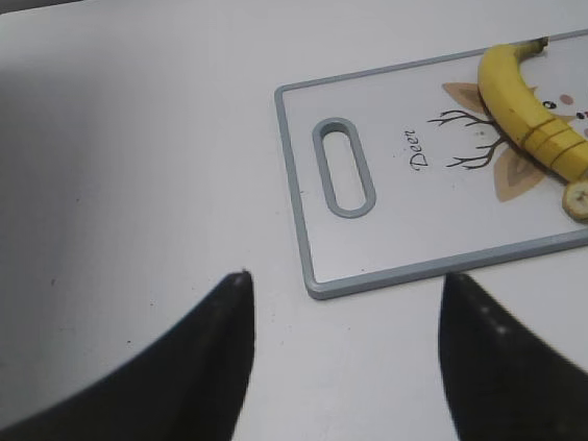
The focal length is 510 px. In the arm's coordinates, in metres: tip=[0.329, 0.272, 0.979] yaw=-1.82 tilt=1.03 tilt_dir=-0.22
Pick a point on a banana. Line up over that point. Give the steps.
Banana: at (534, 128)
Where the gripper would land: below the picture
Error right in the picture ~ 0.141 m
Error up in the picture ~ 0.220 m
Picture right, in the arm's axes = (cos(yaw), sin(yaw)) = (cos(-1.82), sin(-1.82)) = (-0.247, -0.969)
Picture up, in the arm's axes = (-sin(yaw), cos(yaw)) = (0.969, -0.247)
Move = error right * picture right + error up * picture up = 0.141 * (-0.247, -0.969) + 0.220 * (0.969, -0.247) = (0.178, -0.191) m
Target = tip + move = (0.329, 0.272) + (0.178, -0.191) = (0.507, 0.081) m
Distance to move = sqrt(0.178**2 + (-0.191)**2) = 0.261 m
Lined up before the move (within 0.02 m)? 0.261 >= 0.02, so no
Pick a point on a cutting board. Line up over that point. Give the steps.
Cutting board: at (441, 198)
Where the gripper would land: below the picture
Error right in the picture ~ 0.071 m
Error up in the picture ~ 0.177 m
Picture right, in the arm's axes = (cos(yaw), sin(yaw)) = (cos(-1.82), sin(-1.82)) = (-0.247, -0.969)
Picture up, in the arm's axes = (-sin(yaw), cos(yaw)) = (0.969, -0.247)
Move = error right * picture right + error up * picture up = 0.071 * (-0.247, -0.969) + 0.177 * (0.969, -0.247) = (0.154, -0.113) m
Target = tip + move = (0.329, 0.272) + (0.154, -0.113) = (0.483, 0.159) m
Distance to move = sqrt(0.154**2 + (-0.113)**2) = 0.191 m
Lined up before the move (within 0.02 m)? 0.191 >= 0.02, so no
